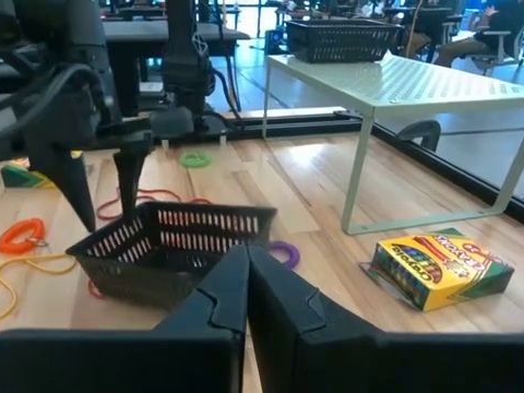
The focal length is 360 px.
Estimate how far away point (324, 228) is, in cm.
42.6
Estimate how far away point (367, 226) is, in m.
0.427
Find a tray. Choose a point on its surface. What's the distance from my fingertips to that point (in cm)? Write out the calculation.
Where the fingertips would meet: at (251, 259), depth ≈ 10.9 cm
Tray: at (171, 250), depth ≈ 38.3 cm
Ahead = object depth - fingertip depth = 38.3 - 10.9 = 27.4 cm
Right of the fingertips ≈ -5.9 cm
Down from the fingertips ≈ 3.6 cm
Total distance = √(ahead² + right² + down²) = √(27.4² + (-5.9)² + 3.6²) = 28.3 cm
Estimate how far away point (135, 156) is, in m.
0.306
